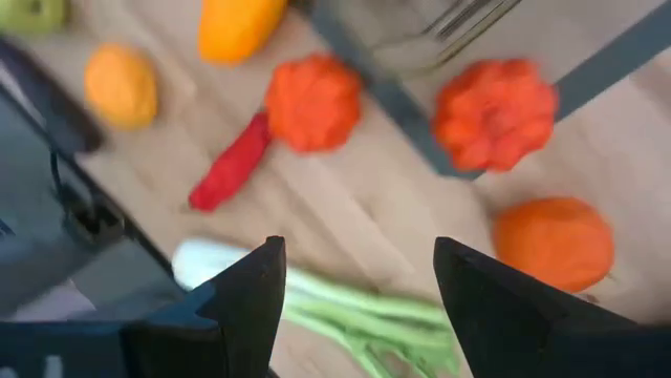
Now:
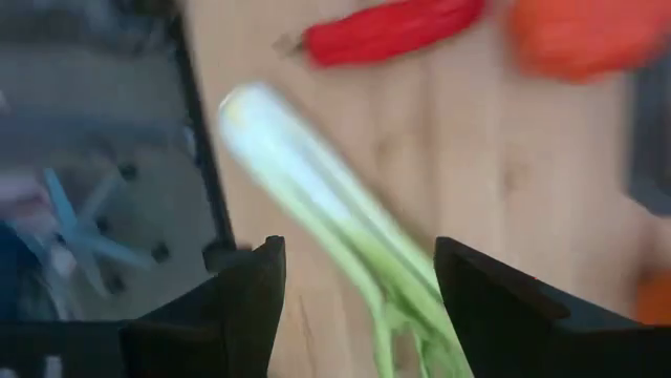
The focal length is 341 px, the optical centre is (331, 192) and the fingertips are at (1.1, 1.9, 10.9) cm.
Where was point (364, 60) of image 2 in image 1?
[229, 194]
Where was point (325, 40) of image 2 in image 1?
[201, 196]
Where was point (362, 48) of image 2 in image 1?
[223, 190]
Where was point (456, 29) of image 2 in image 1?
[264, 150]
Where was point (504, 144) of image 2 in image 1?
[352, 191]
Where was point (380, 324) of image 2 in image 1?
[355, 354]
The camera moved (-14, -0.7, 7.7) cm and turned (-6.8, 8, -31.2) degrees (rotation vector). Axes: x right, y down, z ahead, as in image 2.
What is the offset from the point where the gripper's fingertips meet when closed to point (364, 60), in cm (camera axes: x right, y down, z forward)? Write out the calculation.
Match in image 1: (229, 194)
Lens distortion: small
With the camera's turn undone = (229, 194) rotated by (6.8, -8, 31.2) degrees = (201, 84)
Parallax in x = 201 - 364 = -163 px
Pixels from centre = 201 - 331 = -130 px
Depth = (focal length × move right - pixels from centre × move ahead) / parallax = (341 × (-14) - (-130) × 7.7) / (-163) = (-4774 - (-1001)) / (-163) = -3773 / (-163) = 23.1 cm
Right of the camera = (x - centre x) × depth / focal length = (364 - 331) × 23.1 / 341 = 2.2 cm
Down from the camera = (y - centre y) × depth / focal length = (60 - 192) × 23.1 / 341 = -8.9 cm
From the fingertips = (right, down, depth) - fingertips = (2.2, -8.9, 23.1) - (1.1, 1.9, 10.9) = (1.1, -10.8, 12.2) cm
Between the fingers? no
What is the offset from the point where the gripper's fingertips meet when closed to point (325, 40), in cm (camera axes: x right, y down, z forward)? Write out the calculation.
Match in image 1: (201, 196)
Lens distortion: small
With the camera's turn undone = (201, 196) rotated by (6.8, -8, 31.2) degrees = (172, 69)
Parallax in x = 172 - 325 = -153 px
Pixels from centre = 172 - 331 = -159 px
Depth = (focal length × move right - pixels from centre × move ahead) / parallax = (341 × (-14) - (-159) × 7.7) / (-153) = (-4774 - (-1224.3)) / (-153) = -3549.7 / (-153) = 23.2 cm
Right of the camera = (x - centre x) × depth / focal length = (325 - 331) × 23.2 / 341 = -0.4 cm
Down from the camera = (y - centre y) × depth / focal length = (40 - 192) × 23.2 / 341 = -10.3 cm
From the fingertips = (right, down, depth) - fingertips = (-0.4, -10.3, 23.2) - (1.1, 1.9, 10.9) = (-1.5, -12.2, 12.3) cm
Between the fingers? no
